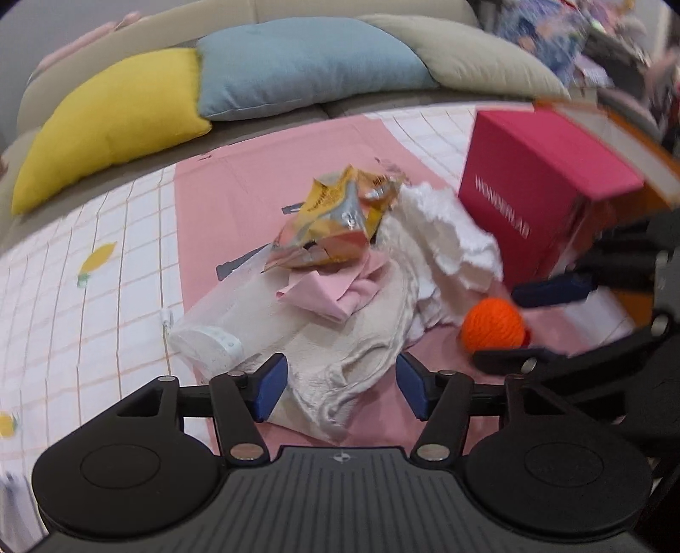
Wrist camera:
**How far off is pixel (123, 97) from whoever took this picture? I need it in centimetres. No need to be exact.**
36 centimetres

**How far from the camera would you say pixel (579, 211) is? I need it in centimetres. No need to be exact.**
15 centimetres

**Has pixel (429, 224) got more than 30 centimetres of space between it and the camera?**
no

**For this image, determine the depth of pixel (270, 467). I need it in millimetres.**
55 millimetres

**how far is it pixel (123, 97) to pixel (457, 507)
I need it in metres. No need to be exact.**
0.60 metres

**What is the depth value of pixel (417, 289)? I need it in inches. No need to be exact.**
8 inches

